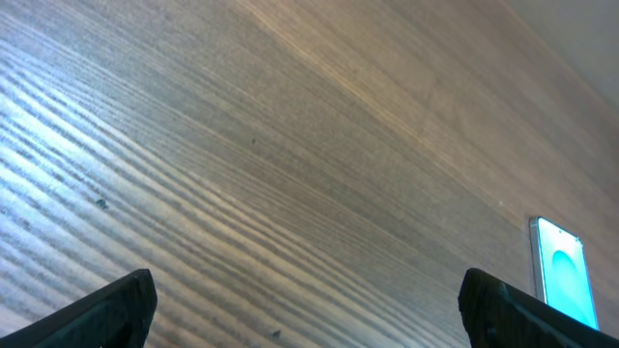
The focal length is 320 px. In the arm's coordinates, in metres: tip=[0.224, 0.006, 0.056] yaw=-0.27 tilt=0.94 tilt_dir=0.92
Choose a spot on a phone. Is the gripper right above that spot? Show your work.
Phone: at (564, 291)
Where the gripper would land: (241, 292)
Offset right in the picture: about 0.285 m
Offset up in the picture: about 0.007 m
Picture right, in the arm's axes = (cos(yaw), sin(yaw)) = (cos(-0.27), sin(-0.27)) = (0.964, -0.267)
Picture up, in the arm's axes = (-sin(yaw), cos(yaw)) = (0.267, 0.964)
Move = offset right * picture right + offset up * picture up = 0.285 * (0.964, -0.267) + 0.007 * (0.267, 0.964) = (0.277, -0.069) m
New position = tip + move = (0.224, 0.006) + (0.277, -0.069) = (0.501, -0.063) m
Length of the move = sqrt(0.277^2 + (-0.069)^2) = 0.285 m
Lined up (within 0.02 m)? 0.285 >= 0.02, so no
